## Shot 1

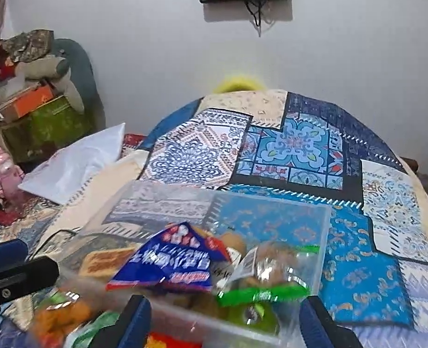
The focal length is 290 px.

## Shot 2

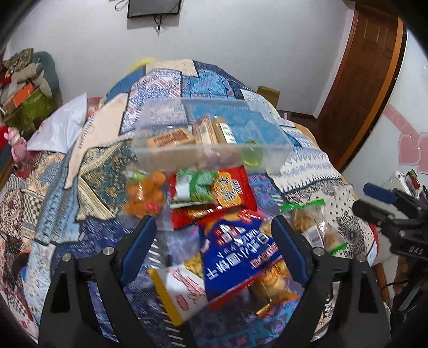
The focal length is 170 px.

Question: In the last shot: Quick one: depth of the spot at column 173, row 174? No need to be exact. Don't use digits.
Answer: ten inches

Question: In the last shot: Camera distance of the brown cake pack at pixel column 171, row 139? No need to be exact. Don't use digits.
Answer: ten inches

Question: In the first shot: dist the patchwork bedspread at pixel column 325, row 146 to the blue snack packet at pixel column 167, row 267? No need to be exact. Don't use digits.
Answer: sixteen inches

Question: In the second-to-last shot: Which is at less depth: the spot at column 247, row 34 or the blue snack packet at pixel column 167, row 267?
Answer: the blue snack packet at pixel column 167, row 267

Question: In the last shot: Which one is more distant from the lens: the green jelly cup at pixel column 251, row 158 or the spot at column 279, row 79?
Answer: the spot at column 279, row 79

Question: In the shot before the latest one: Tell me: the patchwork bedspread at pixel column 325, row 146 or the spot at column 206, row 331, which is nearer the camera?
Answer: the spot at column 206, row 331

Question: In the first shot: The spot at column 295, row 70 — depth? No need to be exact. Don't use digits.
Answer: fifty inches

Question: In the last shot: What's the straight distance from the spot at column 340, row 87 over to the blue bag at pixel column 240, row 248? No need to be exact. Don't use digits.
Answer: eighty-nine inches

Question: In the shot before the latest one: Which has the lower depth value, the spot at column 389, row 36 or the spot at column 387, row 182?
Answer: the spot at column 387, row 182

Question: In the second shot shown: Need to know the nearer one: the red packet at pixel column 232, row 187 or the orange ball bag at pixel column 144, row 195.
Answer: the orange ball bag

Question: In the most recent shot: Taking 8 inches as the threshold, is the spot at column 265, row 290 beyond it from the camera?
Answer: no

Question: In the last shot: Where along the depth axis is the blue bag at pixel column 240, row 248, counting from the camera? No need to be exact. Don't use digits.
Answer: five inches

